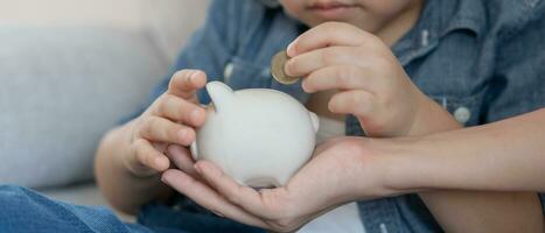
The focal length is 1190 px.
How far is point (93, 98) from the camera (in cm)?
138.7
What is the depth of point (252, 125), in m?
0.908
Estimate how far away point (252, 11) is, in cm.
128.6
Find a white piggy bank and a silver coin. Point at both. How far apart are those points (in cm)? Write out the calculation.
White piggy bank: at (256, 134), depth ≈ 90.6 cm
Silver coin: at (279, 69), depth ≈ 96.3 cm
Gap across the image ≈ 5.5 cm
Depth gap = 96.3 − 90.6 = 5.7 cm
Distance = √(gap across the image² + depth gap²) = √(5.5² + 5.7²) = 7.9 cm
